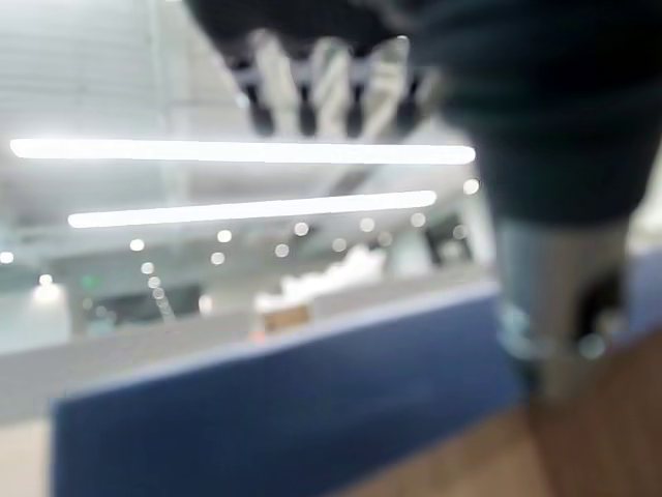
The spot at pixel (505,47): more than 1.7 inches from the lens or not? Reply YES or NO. YES.
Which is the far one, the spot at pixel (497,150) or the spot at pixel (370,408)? spot at pixel (370,408)
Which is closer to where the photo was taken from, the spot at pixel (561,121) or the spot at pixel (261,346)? spot at pixel (561,121)
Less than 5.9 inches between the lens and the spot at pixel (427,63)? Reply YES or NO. YES.
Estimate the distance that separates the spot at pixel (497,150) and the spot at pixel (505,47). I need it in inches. 0.9
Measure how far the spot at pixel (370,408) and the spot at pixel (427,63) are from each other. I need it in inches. 4.3
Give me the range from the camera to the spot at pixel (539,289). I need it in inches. 4.3
